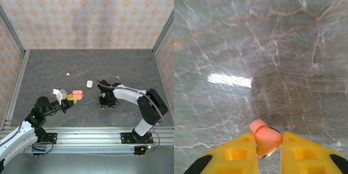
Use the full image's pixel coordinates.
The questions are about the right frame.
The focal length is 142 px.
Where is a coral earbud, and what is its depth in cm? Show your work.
Pixel: (263, 136)
Opposite edges: (262, 120), (272, 153)
Apparent size = sqrt((272 - 262)^2 + (153 - 120)^2) = 34 px
True size ≈ 2.1 cm
Distance from the camera = focal length * true size / apparent size = 142 * 2.1 / 34 = 8.8 cm
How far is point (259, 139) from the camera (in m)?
0.084
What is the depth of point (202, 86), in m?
0.096
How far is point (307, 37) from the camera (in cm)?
7.2
